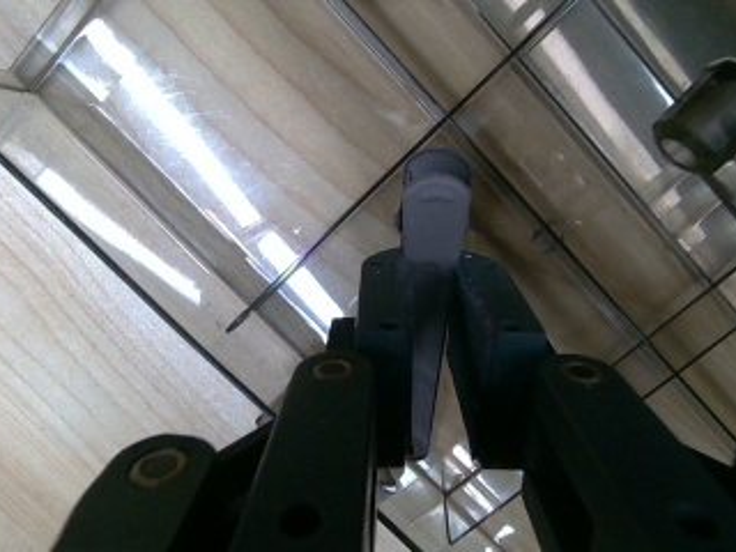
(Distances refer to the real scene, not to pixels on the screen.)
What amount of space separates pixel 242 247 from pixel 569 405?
87 millimetres

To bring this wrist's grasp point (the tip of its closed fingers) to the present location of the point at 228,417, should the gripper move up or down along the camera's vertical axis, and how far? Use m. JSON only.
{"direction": "down", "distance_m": 0.031}

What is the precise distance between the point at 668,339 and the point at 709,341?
0.034 feet

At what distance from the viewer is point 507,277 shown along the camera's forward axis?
0.089 meters

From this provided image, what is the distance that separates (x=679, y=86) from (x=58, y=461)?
0.185 meters

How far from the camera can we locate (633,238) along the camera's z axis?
0.118 metres

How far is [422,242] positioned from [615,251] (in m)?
0.061

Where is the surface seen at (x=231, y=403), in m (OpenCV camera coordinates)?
(-0.036, 0.034, 0.134)

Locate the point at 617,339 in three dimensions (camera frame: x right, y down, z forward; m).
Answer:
(0.063, 0.016, 0.123)

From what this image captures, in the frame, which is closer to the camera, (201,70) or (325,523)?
(325,523)

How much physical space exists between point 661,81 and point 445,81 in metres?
0.049

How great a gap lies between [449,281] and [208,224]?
0.066 metres

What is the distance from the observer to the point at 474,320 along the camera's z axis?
81 millimetres

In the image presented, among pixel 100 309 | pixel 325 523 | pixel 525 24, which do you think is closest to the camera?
pixel 325 523

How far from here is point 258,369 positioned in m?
0.132

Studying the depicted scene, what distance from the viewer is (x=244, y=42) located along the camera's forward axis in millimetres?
115

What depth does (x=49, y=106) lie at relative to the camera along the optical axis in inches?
4.77

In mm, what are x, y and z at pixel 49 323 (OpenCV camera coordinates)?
(-83, 12, 133)

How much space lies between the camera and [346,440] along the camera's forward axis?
5.8cm

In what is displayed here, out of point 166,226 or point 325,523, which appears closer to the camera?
point 325,523

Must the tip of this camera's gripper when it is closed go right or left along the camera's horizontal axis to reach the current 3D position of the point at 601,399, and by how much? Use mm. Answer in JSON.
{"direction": "right", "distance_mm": 17}

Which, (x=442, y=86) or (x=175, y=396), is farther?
(x=175, y=396)

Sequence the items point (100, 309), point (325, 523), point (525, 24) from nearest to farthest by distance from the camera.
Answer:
point (325, 523) < point (525, 24) < point (100, 309)

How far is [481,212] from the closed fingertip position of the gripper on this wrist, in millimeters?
27

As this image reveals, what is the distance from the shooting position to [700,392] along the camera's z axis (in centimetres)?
12.4

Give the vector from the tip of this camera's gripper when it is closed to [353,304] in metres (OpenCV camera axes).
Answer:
(-0.017, 0.001, 0.013)

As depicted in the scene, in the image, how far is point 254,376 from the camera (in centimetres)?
13.2
